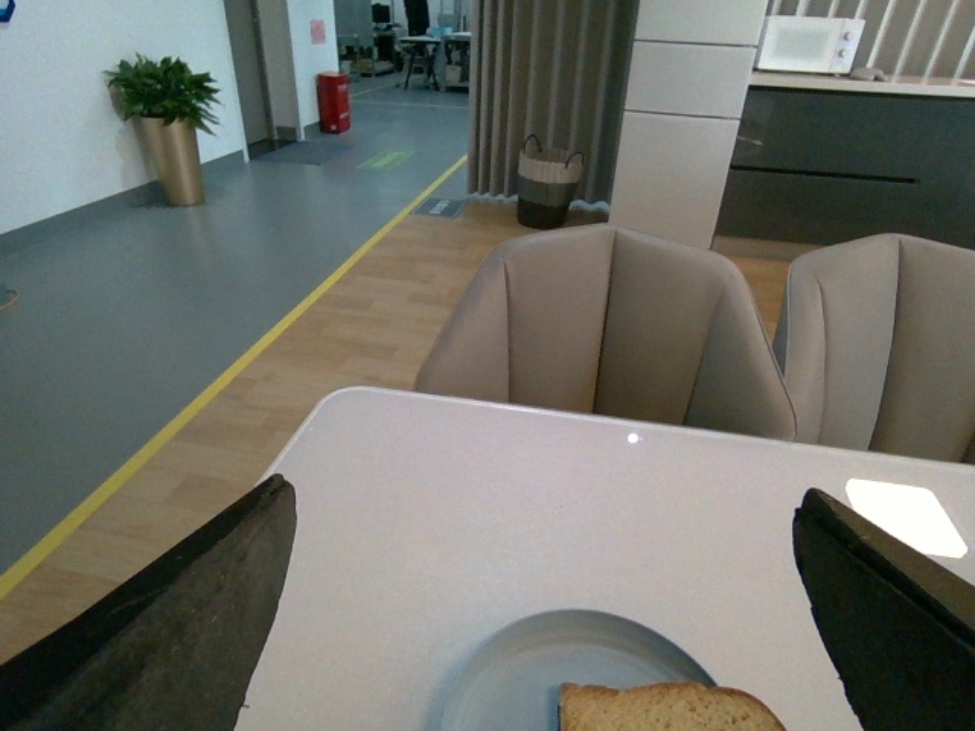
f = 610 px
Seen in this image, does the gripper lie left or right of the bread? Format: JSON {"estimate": "left"}
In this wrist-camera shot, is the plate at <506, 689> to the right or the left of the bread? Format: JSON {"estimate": "left"}
